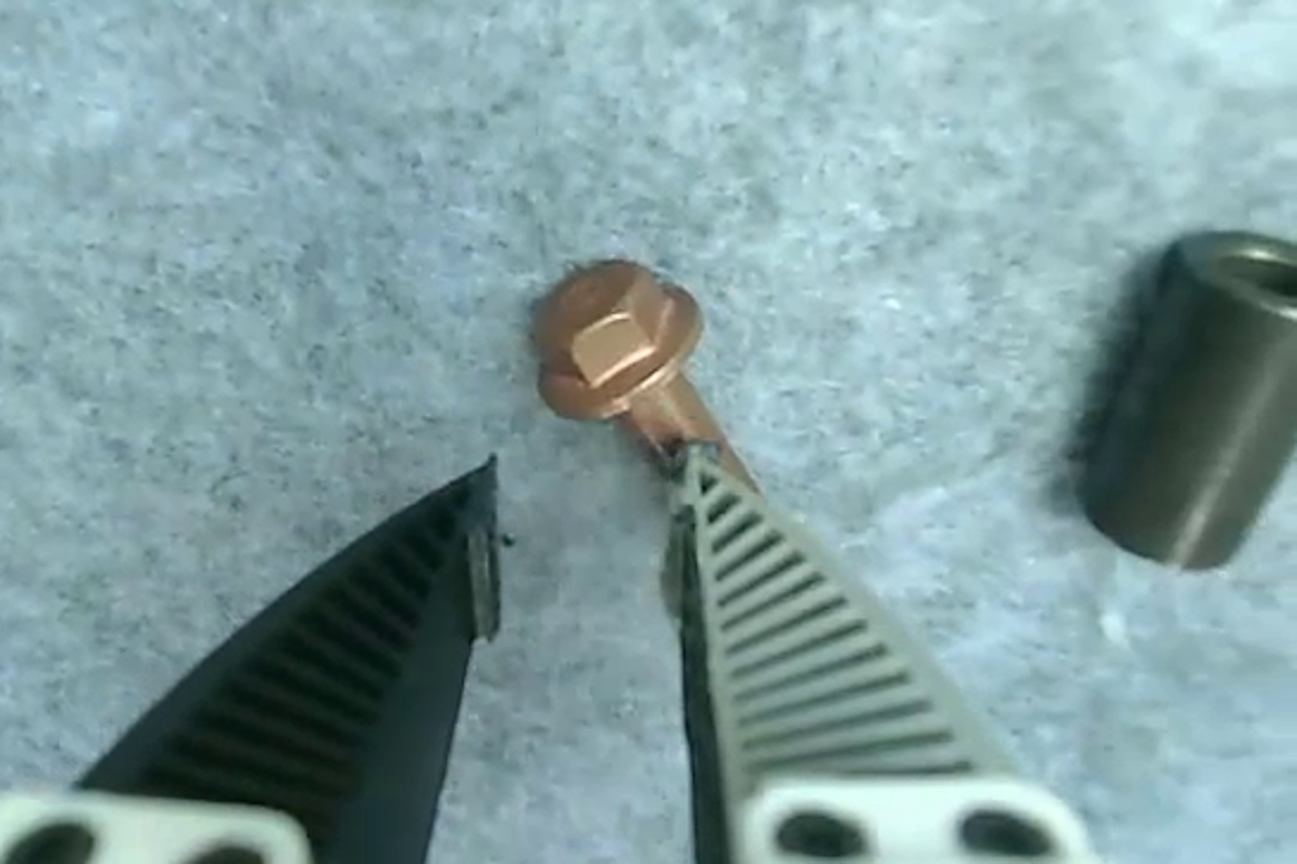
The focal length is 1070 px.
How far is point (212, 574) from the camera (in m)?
0.163
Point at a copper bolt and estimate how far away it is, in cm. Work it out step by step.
Pixel: (617, 332)
Opposite edges: (634, 431), (688, 294)
Apparent span = √((688 − 634)² + (431 − 294)²) = 147 px
True span ≈ 1.9 cm
Distance = focal length × true span ÷ apparent span = 1070 × 1.9 ÷ 147 = 13.8 cm
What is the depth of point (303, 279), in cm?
13.7
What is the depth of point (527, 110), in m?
0.123
